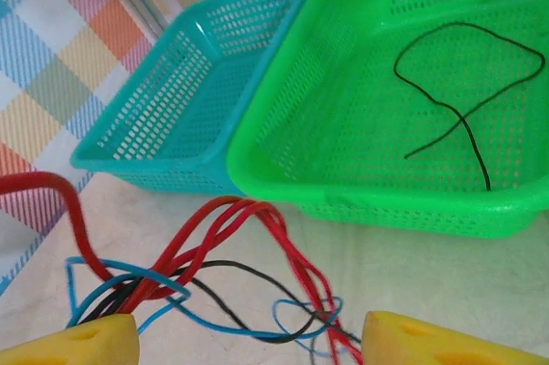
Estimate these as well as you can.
**Question:** Robot, is the green basket near (331, 123) under 0.19 metres from your finger tips? Answer yes or no.
**Answer:** No

